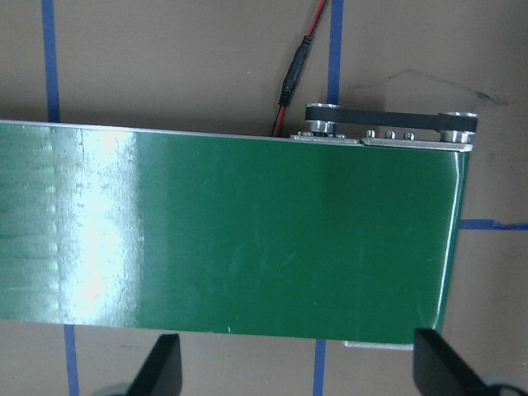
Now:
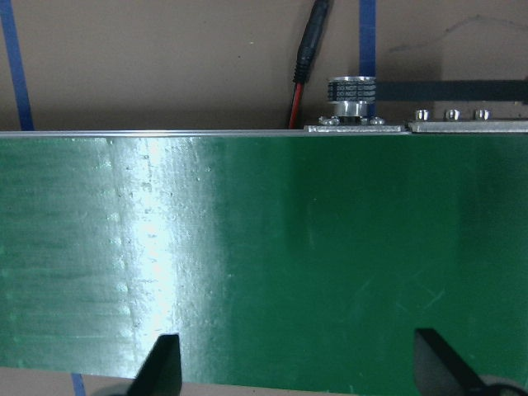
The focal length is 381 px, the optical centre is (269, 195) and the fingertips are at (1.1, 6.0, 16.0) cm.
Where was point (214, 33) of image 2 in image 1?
[220, 62]
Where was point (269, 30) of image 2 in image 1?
[262, 65]
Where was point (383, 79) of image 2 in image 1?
[344, 107]
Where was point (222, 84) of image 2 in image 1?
[223, 101]
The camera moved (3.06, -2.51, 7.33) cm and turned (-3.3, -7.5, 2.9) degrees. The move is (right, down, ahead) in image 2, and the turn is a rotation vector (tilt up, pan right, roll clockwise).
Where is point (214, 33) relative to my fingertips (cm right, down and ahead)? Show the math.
Same point in image 1: (220, 62)
Lens distortion: small
Corrected for the turn = (220, 62) rotated by (3.3, 7.5, -2.9) degrees = (262, 40)
Parallax in x = 262 − 214 = 48 px
Pixels from centre = 262 − 269 = -7 px
Depth = (focal length × move right − pixels from centre × move ahead) / parallax = (381 × 3.06 − (-7) × 7.33) / 48 = (1165.86 − (-51.31)) / 48 = 1217.17 / 48 = 25.4 cm
Right of the camera = (x − centre x) × depth / focal length = (214 − 269) × 25.4 / 381 = -3.7 cm
Down from the camera = (y − centre y) × depth / focal length = (33 − 195) × 25.4 / 381 = -10.8 cm
Offset = (right, down, depth) − fingertips = (-3.7, -10.8, 25.4) − (1.1, 6.0, 16.0) = (-4.8, -16.8, 9.4) cm
Between the fingers? no
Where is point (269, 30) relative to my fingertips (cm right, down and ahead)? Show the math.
Same point in image 1: (262, 65)
Lens distortion: small
Corrected for the turn = (262, 65) rotated by (3.3, 7.5, -2.9) degrees = (305, 38)
Parallax in x = 305 − 269 = 36 px
Pixels from centre = 305 − 269 = 36 px
Depth = (focal length × move right − pixels from centre × move ahead) / parallax = (381 × 3.06 − 36 × 7.33) / 36 = (1165.86 − 263.88) / 36 = 901.98 / 36 = 25.1 cm
Right of the camera = (x − centre x) × depth / focal length = (269 − 269) × 25.1 / 381 = 0.0 cm
Down from the camera = (y − centre y) × depth / focal length = (30 − 195) × 25.1 / 381 = -10.9 cm
Offset = (right, down, depth) − fingertips = (0.0, -10.9, 25.1) − (1.1, 6.0, 16.0) = (-1.1, -16.9, 9.1) cm
Between the fingers? no
